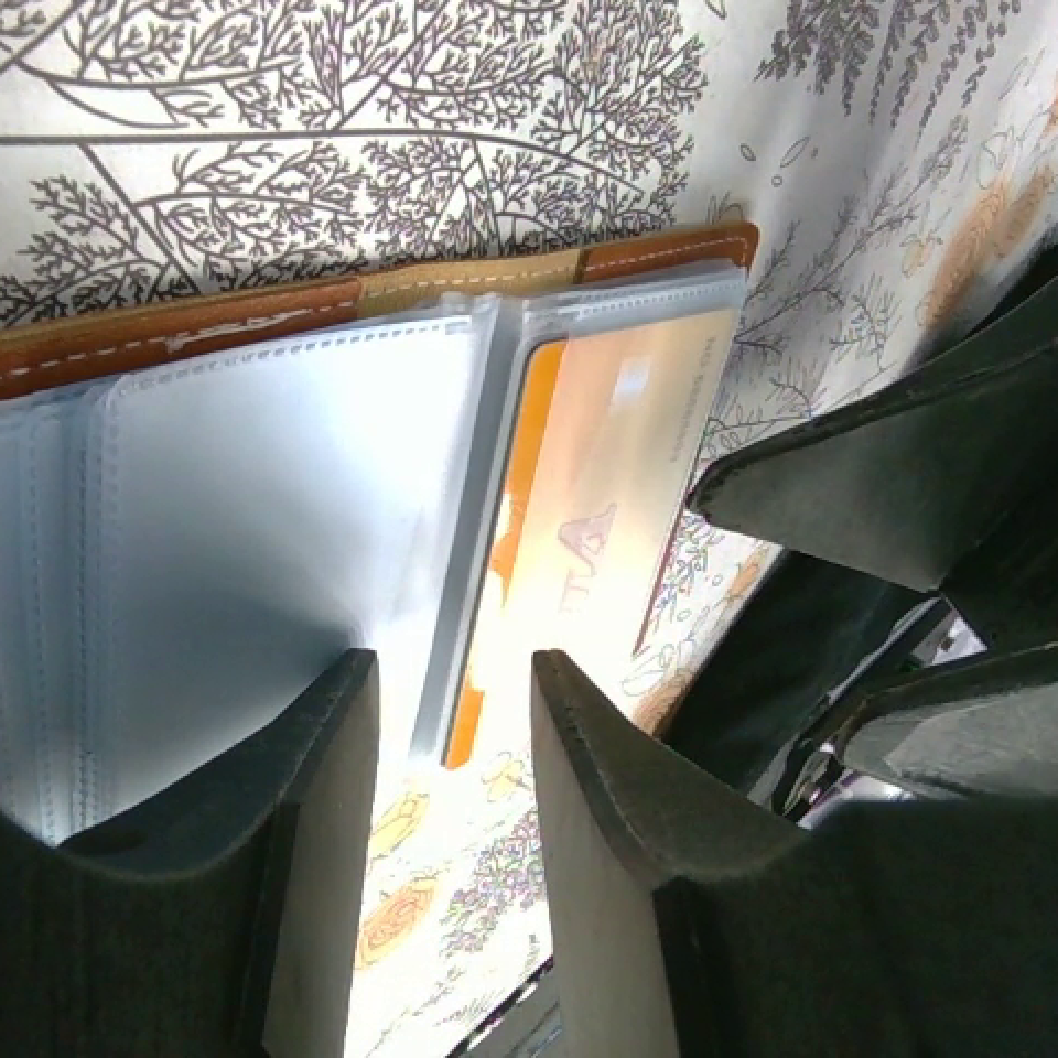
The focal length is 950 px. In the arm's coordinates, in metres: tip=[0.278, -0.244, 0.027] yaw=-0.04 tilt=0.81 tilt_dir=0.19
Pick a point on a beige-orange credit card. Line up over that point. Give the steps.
Beige-orange credit card: at (618, 384)
Going straight down, the gripper lands at: (416, 628)
Error right in the picture: about 0.041 m
Error up in the picture: about 0.030 m
Picture right, in the arm's axes = (cos(yaw), sin(yaw)) = (cos(-0.04), sin(-0.04)) = (0.999, -0.040)
Picture up, in the arm's axes = (-sin(yaw), cos(yaw)) = (0.040, 0.999)
Move = error right * picture right + error up * picture up = 0.041 * (0.999, -0.040) + 0.030 * (0.040, 0.999) = (0.042, 0.028) m
Target = tip + move = (0.278, -0.244) + (0.042, 0.028) = (0.320, -0.216) m
Distance to move = sqrt(0.042^2 + 0.028^2) = 0.050 m
Lined up already (within 0.02 m)? 0.050 >= 0.02, so no
